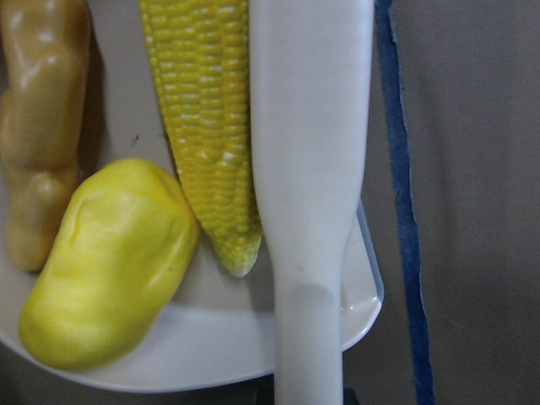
Question: Point to the corn, then give the depth in centimeters.
Answer: (207, 126), 14.2 centimeters

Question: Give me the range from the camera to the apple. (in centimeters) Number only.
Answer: Can't see any apple.

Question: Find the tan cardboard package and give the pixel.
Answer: Can't see any tan cardboard package.

